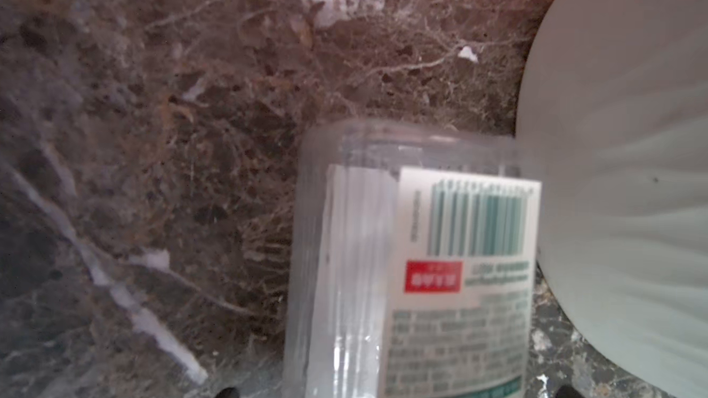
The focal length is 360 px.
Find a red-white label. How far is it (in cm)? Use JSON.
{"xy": [430, 275], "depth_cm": 7.2}
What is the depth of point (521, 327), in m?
0.08
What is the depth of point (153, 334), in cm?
11.9
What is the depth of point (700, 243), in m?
0.09
